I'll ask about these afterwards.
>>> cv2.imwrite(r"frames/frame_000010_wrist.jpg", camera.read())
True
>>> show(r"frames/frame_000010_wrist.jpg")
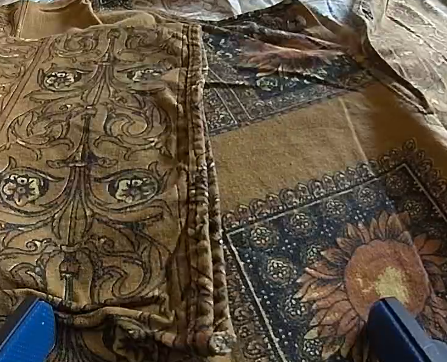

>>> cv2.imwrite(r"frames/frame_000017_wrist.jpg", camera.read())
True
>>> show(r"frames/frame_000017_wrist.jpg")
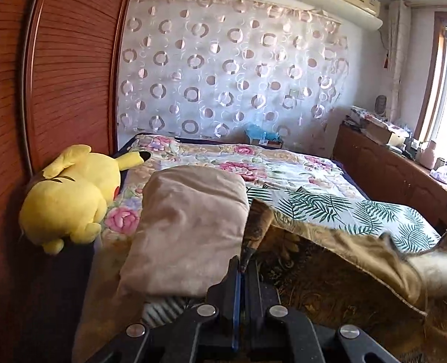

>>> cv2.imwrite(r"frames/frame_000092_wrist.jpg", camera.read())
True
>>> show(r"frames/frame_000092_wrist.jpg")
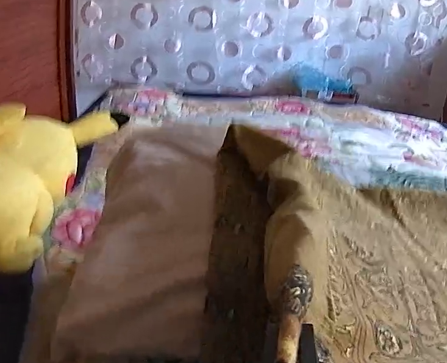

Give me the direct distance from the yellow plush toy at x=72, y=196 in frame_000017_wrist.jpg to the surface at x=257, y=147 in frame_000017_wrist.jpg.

1248 mm

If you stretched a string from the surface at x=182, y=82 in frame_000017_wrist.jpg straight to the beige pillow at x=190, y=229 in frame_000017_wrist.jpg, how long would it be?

1862 mm

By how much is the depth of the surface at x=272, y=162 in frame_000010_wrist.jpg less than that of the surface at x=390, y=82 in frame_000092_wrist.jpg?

1862 mm

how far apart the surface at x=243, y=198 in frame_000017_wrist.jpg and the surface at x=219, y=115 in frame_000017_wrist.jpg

1790 mm

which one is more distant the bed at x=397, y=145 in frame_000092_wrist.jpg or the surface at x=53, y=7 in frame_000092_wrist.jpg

the bed at x=397, y=145 in frame_000092_wrist.jpg

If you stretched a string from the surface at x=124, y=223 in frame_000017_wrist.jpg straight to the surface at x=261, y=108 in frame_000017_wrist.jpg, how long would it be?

1758 mm

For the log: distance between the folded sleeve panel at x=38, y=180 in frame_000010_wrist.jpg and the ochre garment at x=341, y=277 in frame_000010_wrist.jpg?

111 mm

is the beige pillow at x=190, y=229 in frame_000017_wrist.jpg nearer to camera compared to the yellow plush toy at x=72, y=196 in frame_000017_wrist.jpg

yes

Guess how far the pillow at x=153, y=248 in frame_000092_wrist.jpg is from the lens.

240 mm

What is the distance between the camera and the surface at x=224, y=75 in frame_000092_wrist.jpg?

2025 mm

